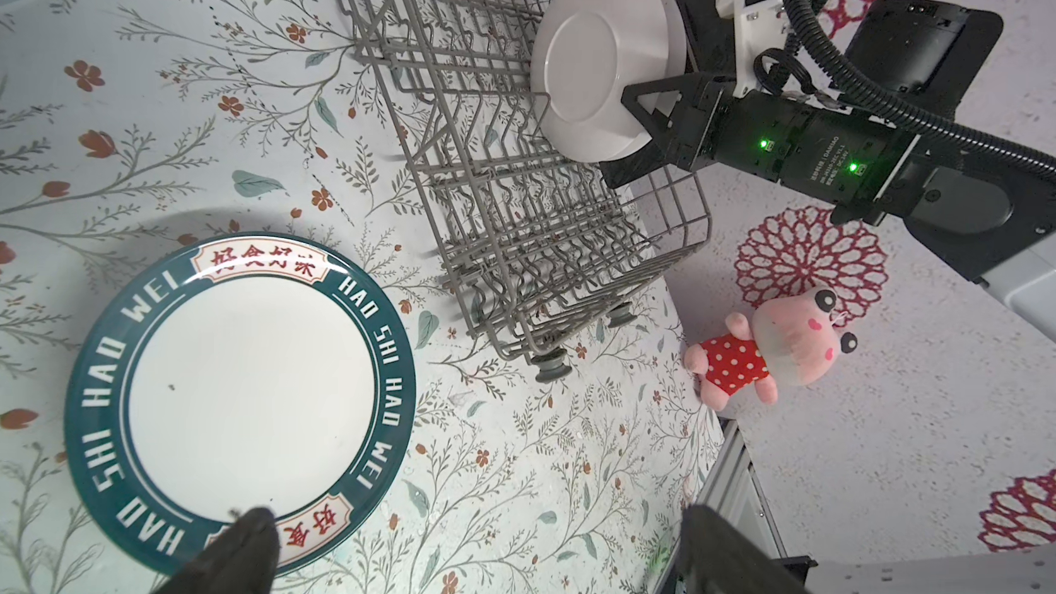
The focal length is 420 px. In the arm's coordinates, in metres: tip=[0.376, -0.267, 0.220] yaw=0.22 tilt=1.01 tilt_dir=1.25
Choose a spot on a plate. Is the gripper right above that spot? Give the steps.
Plate: pixel (241, 392)
Going straight down, the gripper lands at: (274, 484)
Offset right in the image ≈ -0.022 m
Offset up in the image ≈ 0.046 m
Image right, in the arm's axes = (cos(yaw), sin(yaw)) = (cos(0.22), sin(0.22)) = (0.976, 0.218)
Image up, in the arm's axes = (-sin(yaw), cos(yaw)) = (-0.218, 0.976)
Move = offset right × image right + offset up × image up = -0.022 × (0.976, 0.218) + 0.046 × (-0.218, 0.976) = (-0.032, 0.040) m
Target = tip + move = (0.376, -0.267) + (-0.032, 0.040) = (0.344, -0.227) m
Length of the move = √((-0.032)² + 0.040²) = 0.051 m
Lined up (within 0.02 m)? 0.051 ≥ 0.02, so no
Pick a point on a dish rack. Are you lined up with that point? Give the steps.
Dish rack: pixel (552, 245)
Going straight down, the gripper lands at: (274, 484)
Offset right in the image ≈ 0.245 m
Offset up in the image ≈ 0.211 m
Image right, in the arm's axes = (cos(yaw), sin(yaw)) = (cos(0.22), sin(0.22)) = (0.976, 0.218)
Image up, in the arm's axes = (-sin(yaw), cos(yaw)) = (-0.218, 0.976)
Move = offset right × image right + offset up × image up = 0.245 × (0.976, 0.218) + 0.211 × (-0.218, 0.976) = (0.193, 0.259) m
Target = tip + move = (0.376, -0.267) + (0.193, 0.259) = (0.569, -0.008) m
Length of the move = √(0.193² + 0.259²) = 0.323 m
Lined up (within 0.02 m)? 0.323 ≥ 0.02, so no
